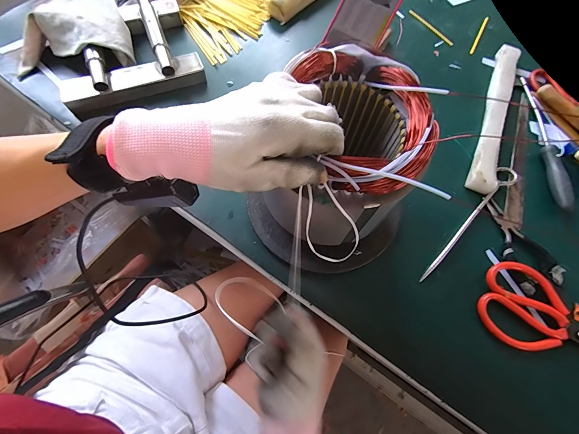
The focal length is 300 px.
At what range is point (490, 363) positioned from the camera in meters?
0.33

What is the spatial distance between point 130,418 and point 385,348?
1.036 feet

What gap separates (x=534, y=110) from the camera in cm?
46.9

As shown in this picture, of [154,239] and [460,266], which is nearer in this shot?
[460,266]

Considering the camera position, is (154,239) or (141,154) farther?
(154,239)

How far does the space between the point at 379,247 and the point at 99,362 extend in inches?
17.40

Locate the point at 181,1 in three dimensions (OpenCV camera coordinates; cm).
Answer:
(-18.7, -37.3, 51.5)

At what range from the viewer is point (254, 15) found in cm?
52.3

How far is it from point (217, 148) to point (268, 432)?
254mm

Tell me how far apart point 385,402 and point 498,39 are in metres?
0.97

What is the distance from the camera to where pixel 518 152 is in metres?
0.45

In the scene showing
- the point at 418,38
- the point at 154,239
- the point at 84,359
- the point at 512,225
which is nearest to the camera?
the point at 512,225

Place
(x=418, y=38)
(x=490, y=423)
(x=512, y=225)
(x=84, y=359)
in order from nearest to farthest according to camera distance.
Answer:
1. (x=490, y=423)
2. (x=512, y=225)
3. (x=84, y=359)
4. (x=418, y=38)

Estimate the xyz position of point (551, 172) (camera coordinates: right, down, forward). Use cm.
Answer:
(36.3, -6.2, 41.3)

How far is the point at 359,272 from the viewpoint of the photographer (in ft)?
1.20

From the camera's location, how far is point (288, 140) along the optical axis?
19.7 cm

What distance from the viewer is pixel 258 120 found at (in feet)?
0.63

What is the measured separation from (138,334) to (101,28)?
456 mm

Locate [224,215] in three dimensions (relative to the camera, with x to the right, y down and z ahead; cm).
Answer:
(-8.5, -0.2, 38.7)

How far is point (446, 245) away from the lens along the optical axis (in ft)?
1.22

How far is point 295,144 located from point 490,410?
1.163ft

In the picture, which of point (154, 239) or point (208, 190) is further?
point (154, 239)

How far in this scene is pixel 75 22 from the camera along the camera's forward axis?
0.41m
